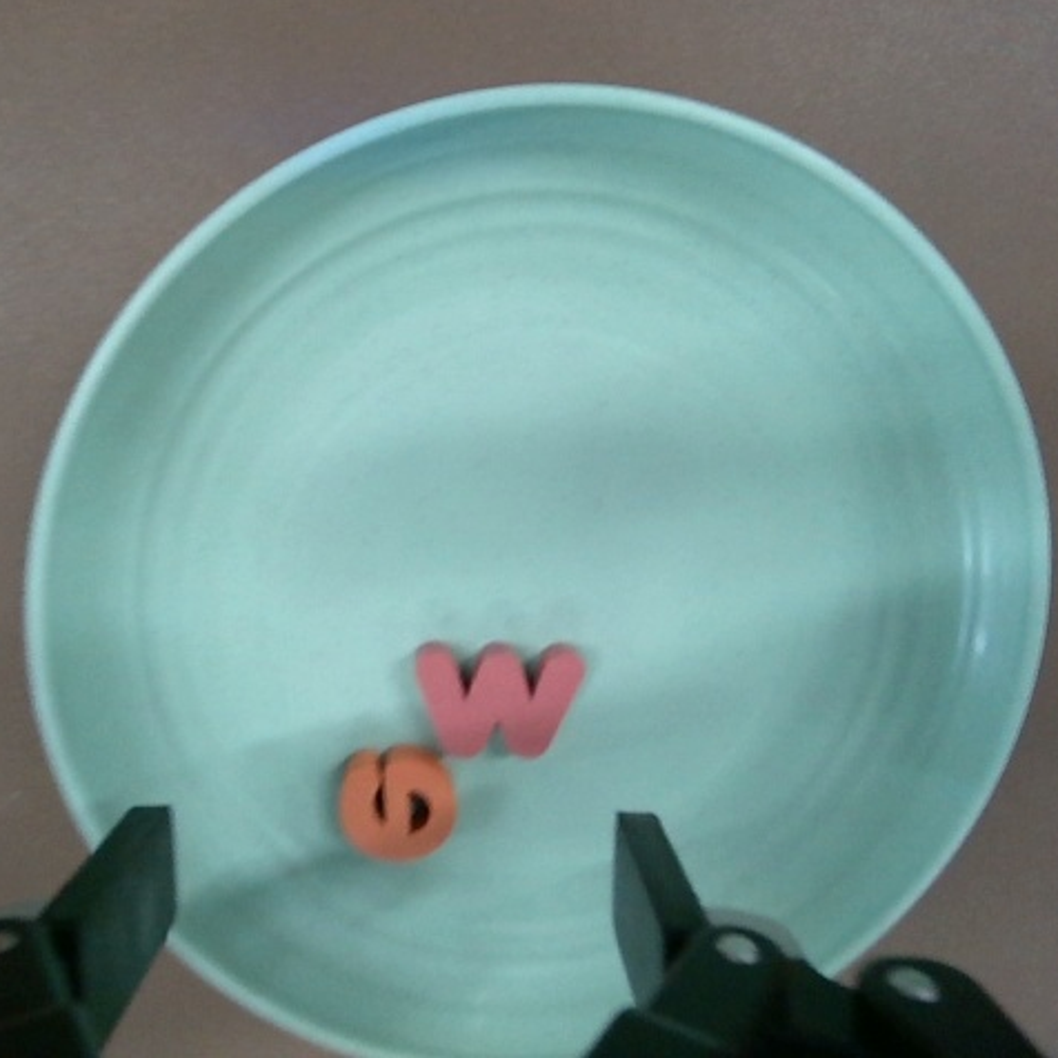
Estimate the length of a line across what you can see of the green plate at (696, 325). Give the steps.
True span ≈ 19.5 cm
Edges: (40, 726), (1027, 411)
Span in the image = sqrt((1027 - 40)^2 + (726 - 411)^2) = 1036 px
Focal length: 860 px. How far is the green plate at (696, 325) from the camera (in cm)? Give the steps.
Depth = focal length * true span / span in the image = 860 * 19.5 / 1036 = 16.2 cm
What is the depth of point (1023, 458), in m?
0.165
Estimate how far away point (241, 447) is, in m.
0.173
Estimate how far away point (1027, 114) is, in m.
0.177
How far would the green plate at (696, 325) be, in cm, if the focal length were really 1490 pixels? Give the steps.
Depth = focal length * true span / span in the image = 1490 * 19.5 / 1036 = 28.0 cm
